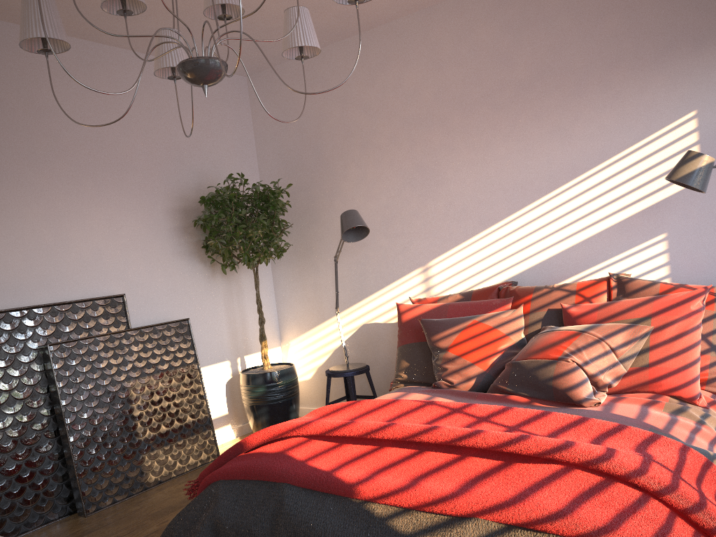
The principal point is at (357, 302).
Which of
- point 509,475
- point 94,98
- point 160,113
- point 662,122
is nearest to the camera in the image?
point 509,475

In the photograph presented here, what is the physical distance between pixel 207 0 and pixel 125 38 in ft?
6.75

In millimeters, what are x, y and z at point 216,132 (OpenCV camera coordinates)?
(-1122, -1348, 4907)

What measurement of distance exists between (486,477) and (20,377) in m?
2.74

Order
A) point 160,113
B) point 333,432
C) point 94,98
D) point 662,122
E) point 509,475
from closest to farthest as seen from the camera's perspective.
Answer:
point 509,475
point 333,432
point 662,122
point 94,98
point 160,113

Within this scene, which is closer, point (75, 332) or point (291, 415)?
point (75, 332)

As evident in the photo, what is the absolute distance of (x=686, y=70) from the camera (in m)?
3.35

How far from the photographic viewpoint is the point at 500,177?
4039 millimetres

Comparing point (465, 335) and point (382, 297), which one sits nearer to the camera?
point (465, 335)

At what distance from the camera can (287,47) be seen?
2452 millimetres

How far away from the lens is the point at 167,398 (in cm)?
413

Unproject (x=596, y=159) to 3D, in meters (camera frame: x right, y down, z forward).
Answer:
(1.42, -0.85, 3.68)

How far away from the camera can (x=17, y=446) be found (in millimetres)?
3437

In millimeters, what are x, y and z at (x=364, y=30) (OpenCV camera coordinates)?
(48, -1963, 4466)

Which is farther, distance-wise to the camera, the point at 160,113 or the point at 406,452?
the point at 160,113

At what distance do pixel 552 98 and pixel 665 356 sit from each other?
69.5 inches

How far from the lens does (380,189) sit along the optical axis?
4581mm

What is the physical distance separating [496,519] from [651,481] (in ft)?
1.51

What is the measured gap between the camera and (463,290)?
169 inches

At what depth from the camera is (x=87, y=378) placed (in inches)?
146

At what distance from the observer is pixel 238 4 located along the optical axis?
239 centimetres

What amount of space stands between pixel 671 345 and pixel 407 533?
1673mm

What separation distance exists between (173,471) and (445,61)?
10.7ft
